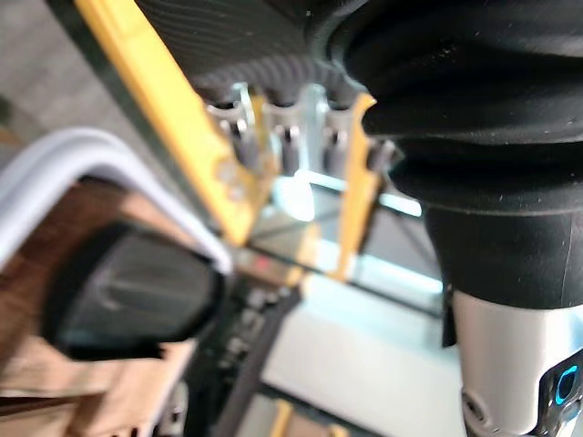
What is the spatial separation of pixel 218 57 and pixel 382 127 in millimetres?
55

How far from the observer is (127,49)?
1.621 feet

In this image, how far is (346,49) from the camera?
0.215ft

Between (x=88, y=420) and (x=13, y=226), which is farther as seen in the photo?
(x=88, y=420)

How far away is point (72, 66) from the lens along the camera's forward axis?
0.588 meters

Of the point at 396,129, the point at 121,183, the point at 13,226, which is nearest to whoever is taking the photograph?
the point at 396,129

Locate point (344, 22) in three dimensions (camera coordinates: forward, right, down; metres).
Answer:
(0.060, 0.010, -0.045)

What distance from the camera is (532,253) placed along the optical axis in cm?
6.8

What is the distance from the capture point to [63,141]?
8.51 inches

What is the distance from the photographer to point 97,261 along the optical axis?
22.7 cm

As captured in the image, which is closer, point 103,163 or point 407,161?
point 407,161

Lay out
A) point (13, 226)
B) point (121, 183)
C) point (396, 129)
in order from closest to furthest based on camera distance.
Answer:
point (396, 129)
point (13, 226)
point (121, 183)

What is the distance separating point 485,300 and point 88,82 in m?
0.851

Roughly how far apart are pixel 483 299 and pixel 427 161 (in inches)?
1.83

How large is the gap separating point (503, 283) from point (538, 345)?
0.080ft

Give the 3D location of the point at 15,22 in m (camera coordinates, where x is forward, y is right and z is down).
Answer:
(0.472, -0.514, -0.370)

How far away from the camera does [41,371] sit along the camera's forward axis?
229mm

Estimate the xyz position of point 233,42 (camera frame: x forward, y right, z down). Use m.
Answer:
(0.076, -0.019, -0.051)

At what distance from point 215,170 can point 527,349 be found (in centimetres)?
86.8

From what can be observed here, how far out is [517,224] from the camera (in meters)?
0.066

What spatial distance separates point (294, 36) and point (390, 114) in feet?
0.114

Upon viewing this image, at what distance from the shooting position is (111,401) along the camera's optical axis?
325 millimetres
